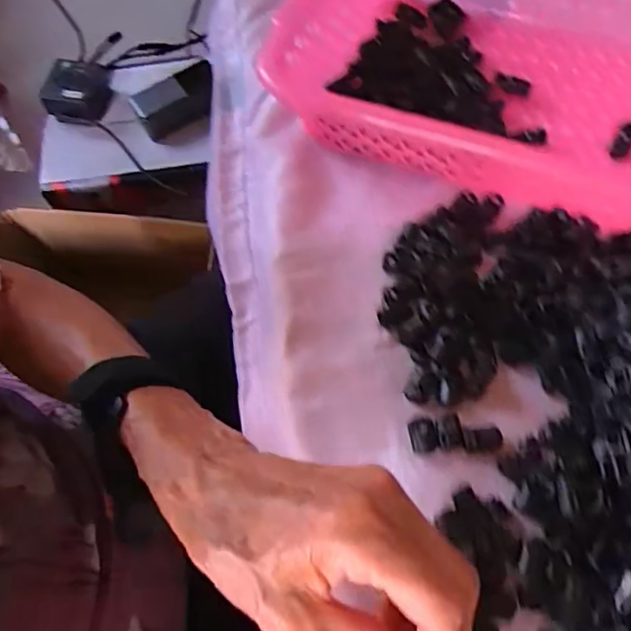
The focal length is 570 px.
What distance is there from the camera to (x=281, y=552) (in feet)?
0.687

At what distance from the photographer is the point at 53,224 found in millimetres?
781

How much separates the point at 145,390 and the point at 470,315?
0.620 ft

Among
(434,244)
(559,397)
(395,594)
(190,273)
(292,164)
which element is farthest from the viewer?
(190,273)

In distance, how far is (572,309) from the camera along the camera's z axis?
0.319 m

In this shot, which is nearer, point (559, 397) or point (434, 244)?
point (559, 397)

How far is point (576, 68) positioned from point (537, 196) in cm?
12.3

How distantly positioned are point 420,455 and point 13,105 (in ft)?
3.895

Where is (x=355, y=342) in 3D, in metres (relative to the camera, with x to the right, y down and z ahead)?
(0.024, 0.016, 0.340)

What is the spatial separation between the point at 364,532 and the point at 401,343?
150 mm

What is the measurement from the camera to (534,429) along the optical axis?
310mm

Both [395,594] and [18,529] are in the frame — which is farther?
[18,529]

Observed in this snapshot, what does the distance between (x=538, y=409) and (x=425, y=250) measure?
0.369 ft

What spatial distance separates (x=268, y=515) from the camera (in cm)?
21.5

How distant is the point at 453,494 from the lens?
299 mm

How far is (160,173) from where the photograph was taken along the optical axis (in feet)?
2.614

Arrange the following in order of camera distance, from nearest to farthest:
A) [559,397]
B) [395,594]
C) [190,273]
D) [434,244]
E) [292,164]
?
1. [395,594]
2. [559,397]
3. [434,244]
4. [292,164]
5. [190,273]

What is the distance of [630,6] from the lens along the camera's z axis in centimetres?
40.2

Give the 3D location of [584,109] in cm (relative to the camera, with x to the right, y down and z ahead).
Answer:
(18.7, -14.3, 39.8)

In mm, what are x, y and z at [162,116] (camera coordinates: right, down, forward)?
(-216, -281, 810)

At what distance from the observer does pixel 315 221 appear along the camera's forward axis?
36.6cm

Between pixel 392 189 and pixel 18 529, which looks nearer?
pixel 18 529

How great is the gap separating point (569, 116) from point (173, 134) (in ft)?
1.917
